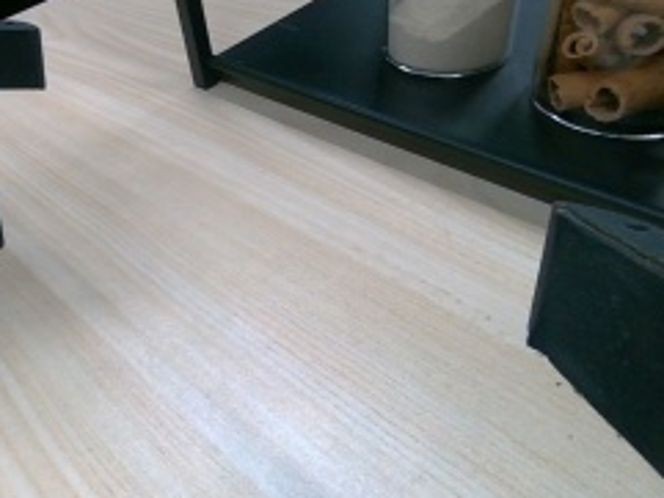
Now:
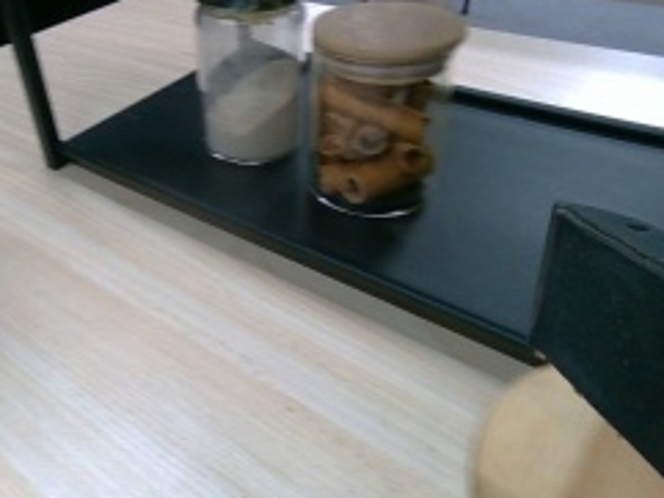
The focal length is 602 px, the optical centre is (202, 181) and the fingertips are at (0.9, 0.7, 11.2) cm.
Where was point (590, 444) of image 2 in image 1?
out of view
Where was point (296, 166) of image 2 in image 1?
[507, 79]
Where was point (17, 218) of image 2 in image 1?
[169, 142]
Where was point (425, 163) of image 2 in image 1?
out of view
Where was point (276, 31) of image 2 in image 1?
out of view
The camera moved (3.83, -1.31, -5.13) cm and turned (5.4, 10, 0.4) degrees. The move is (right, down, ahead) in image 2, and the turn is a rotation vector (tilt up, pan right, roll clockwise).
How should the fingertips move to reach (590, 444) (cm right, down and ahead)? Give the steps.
Match in image 1: out of view, so can't triangulate
Depth by eye ≈ 12.4 cm
Right of the camera = (x - centre x) * depth / focal length = (590 - 202) * 12.4 / 602 = 8.0 cm
Down from the camera = (y - centre y) * depth / focal length = (444 - 181) * 12.4 / 602 = 5.4 cm
Offset = (right, down, depth) - fingertips = (8.0, 5.4, 12.4) - (0.9, 0.7, 11.2) = (7.1, 4.7, 1.2) cm
Between the fingers? no
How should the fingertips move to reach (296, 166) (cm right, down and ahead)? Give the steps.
Match in image 1: (507, 79)
Lens distortion: small
Without the rotation = (507, 79) rotated by (-5.4, -10, -0.4) degrees = (382, 140)
Parallax in x = 382 - 296 = 86 px
Pixels from centre = 382 - 202 = 180 px
Depth = (focal length * move right - pixels from centre * move ahead) / parallax = (602 * 3.83 - 180 * (-5.13)) / 86 = (2305.66 - (-923.4)) / 86 = 3229.06 / 86 = 37.5 cm
Right of the camera = (x - centre x) * depth / focal length = (296 - 202) * 37.5 / 602 = 5.9 cm
Down from the camera = (y - centre y) * depth / focal length = (166 - 181) * 37.5 / 602 = -0.9 cm
Offset = (right, down, depth) - fingertips = (5.9, -0.9, 37.5) - (0.9, 0.7, 11.2) = (5.0, -1.6, 26.3) cm
Between the fingers? no
